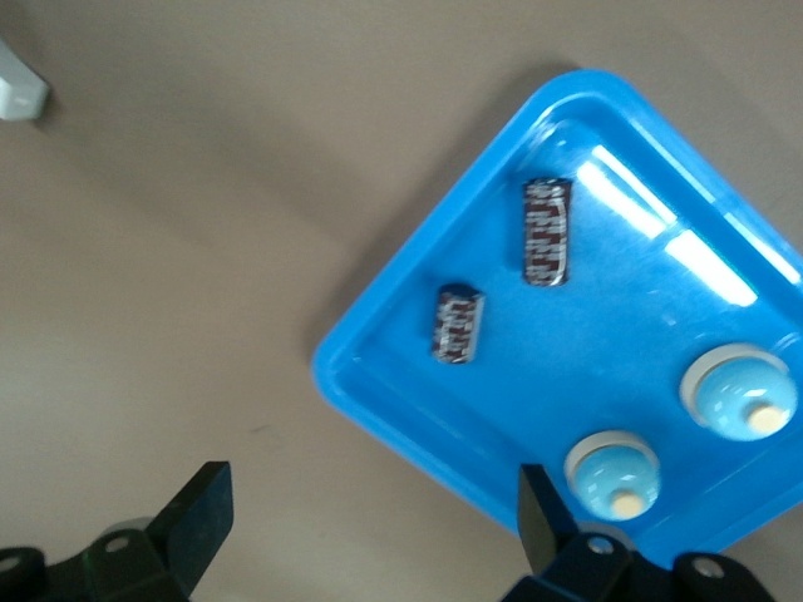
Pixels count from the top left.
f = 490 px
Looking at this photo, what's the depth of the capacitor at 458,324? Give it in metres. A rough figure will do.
0.31 metres.

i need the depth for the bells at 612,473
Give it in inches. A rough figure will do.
Approximately 13 inches.

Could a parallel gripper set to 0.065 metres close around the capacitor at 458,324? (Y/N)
Y

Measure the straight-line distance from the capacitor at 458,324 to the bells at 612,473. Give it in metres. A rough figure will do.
I get 0.16 metres.

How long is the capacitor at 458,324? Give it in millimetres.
I'd guess 50 millimetres.

